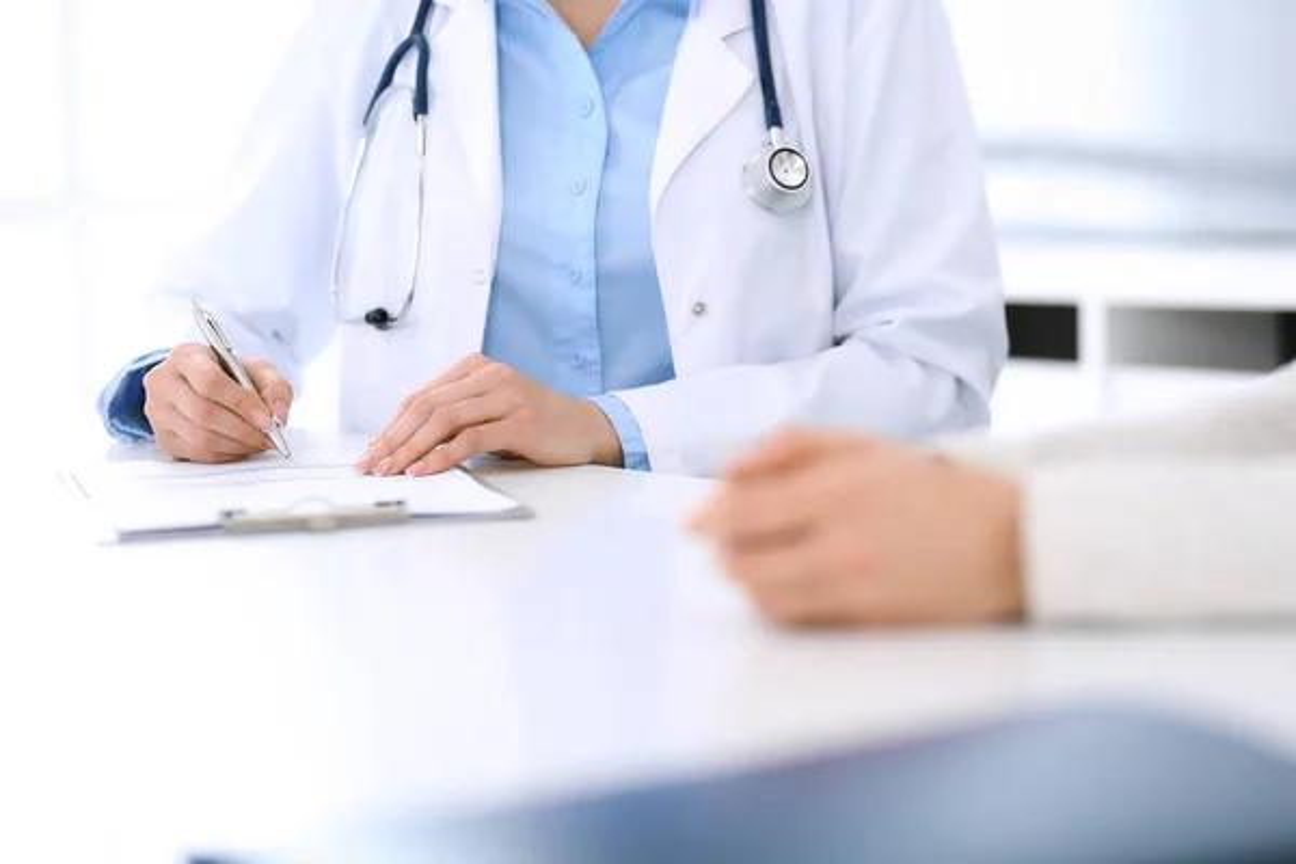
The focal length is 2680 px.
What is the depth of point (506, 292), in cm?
189.3
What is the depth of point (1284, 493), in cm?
109.7
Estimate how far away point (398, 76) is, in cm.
193.6
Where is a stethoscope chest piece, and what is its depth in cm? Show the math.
Location: (778, 176)
Edges: (767, 141), (789, 212)
Size in pixels = sqrt((789 - 767)^2 + (212 - 141)^2) = 74 px
Physical size: about 5.0 cm
Depth = focal length * physical size / size in pixels = 2680 * 5.0 / 74 = 181.1 cm
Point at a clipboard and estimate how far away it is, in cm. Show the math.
Location: (273, 502)
Edges: (70, 484), (532, 515)
Size in pixels = sqrt((532 - 70)^2 + (515 - 484)^2) = 463 px
Physical size: about 25.4 cm
Depth = focal length * physical size / size in pixels = 2680 * 25.4 / 463 = 147.0 cm
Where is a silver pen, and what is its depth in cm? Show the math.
Location: (236, 370)
Edges: (193, 301), (290, 456)
Size in pixels = sqrt((290 - 193)^2 + (456 - 301)^2) = 183 px
Physical size: about 11.7 cm
Depth = focal length * physical size / size in pixels = 2680 * 11.7 / 183 = 171.3 cm
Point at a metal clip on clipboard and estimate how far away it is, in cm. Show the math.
Location: (314, 517)
Edges: (221, 523), (409, 513)
Size in pixels = sqrt((409 - 221)^2 + (523 - 513)^2) = 188 px
Physical size: about 9.8 cm
Depth = focal length * physical size / size in pixels = 2680 * 9.8 / 188 = 139.7 cm
